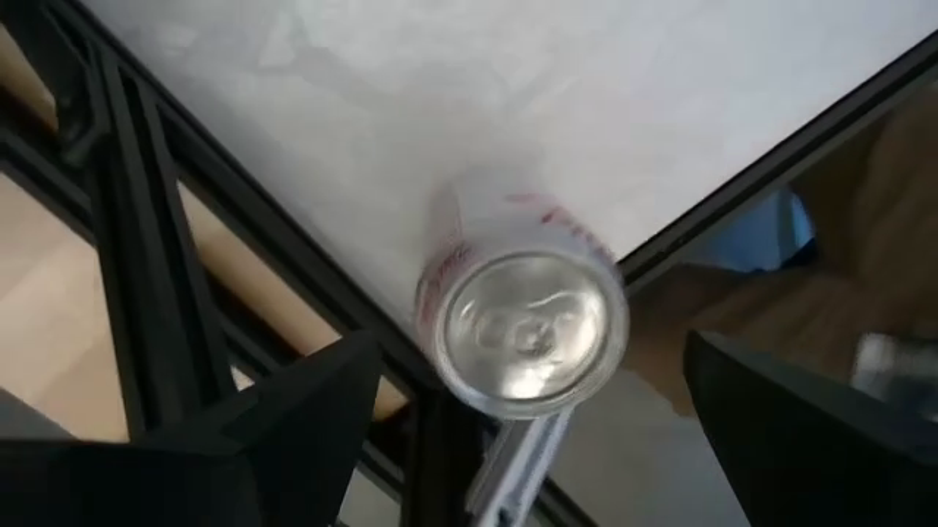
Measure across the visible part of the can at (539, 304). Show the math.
Real size ~ 6.8 cm
Endpoints: (420, 281), (627, 321)
Apparent size = sqrt((627 - 420)**2 + (321 - 281)**2) = 211 px
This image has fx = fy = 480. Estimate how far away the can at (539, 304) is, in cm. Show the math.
Depth = focal length * real size / apparent size = 480 * 6.8 / 211 = 15.5 cm
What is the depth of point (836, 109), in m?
0.25
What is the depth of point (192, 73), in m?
0.21
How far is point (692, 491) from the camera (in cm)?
109.9
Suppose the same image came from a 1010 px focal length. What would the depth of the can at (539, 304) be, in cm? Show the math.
Depth = focal length * real size / apparent size = 1010 * 6.8 / 211 = 32.5 cm
